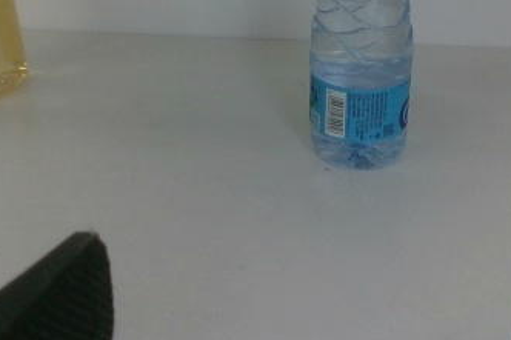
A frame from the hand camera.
Query: How far are the tips of the gripper jaws from the bottle at (362, 22)? Roughly is fine.
Result: 12 in
